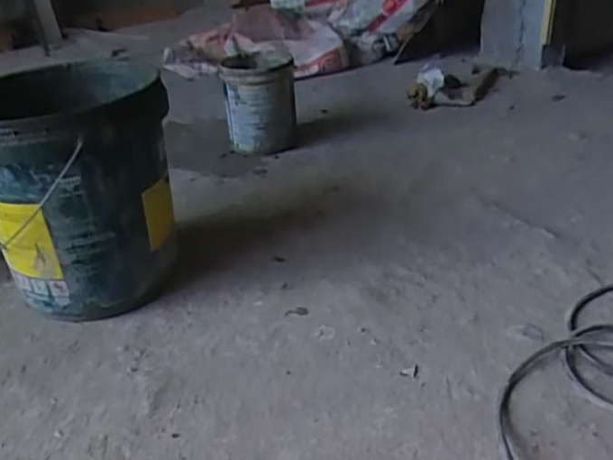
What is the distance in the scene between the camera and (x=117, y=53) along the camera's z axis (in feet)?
7.178

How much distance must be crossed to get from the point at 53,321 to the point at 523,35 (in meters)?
1.499

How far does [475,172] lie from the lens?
4.077 ft

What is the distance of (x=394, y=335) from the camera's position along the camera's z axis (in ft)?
2.800

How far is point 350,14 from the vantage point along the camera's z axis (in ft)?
6.280

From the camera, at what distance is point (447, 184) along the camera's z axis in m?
1.208

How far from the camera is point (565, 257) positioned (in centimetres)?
99.2

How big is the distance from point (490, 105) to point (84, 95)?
1.008 metres

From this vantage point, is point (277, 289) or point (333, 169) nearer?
point (277, 289)

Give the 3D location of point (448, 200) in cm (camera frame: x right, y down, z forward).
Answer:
(26.3, -5.4, 116.0)

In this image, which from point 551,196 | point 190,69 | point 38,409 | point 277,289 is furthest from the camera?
point 190,69

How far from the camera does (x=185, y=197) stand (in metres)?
1.245

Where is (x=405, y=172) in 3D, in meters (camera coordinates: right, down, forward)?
(0.201, -0.117, 1.268)

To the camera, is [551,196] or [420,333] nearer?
[420,333]

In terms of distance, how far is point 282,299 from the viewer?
0.932 m

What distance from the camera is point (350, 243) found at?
1055 mm

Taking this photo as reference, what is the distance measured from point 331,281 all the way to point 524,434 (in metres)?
0.357

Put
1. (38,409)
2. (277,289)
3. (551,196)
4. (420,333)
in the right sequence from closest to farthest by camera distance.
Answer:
(38,409)
(420,333)
(277,289)
(551,196)

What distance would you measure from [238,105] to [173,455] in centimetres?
82.7

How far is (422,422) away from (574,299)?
326mm

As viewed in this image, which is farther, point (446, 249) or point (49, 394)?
point (446, 249)

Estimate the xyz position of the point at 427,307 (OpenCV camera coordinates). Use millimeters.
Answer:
(175, 112, 904)

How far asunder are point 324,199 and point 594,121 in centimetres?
65.5
